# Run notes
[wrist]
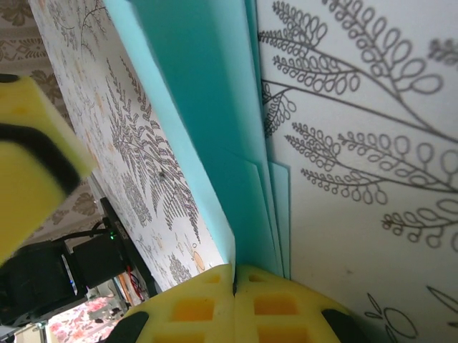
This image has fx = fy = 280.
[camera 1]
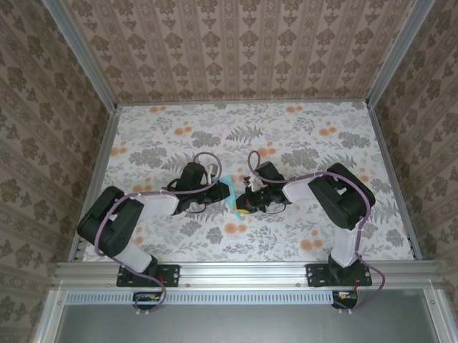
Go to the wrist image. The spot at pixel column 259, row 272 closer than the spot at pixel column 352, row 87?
nope
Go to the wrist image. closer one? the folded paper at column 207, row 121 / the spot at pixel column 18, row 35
That would be the folded paper at column 207, row 121.
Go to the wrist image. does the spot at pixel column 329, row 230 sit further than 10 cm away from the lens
nope
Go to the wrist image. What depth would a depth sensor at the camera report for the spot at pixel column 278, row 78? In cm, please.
Depth: 5.6 cm.
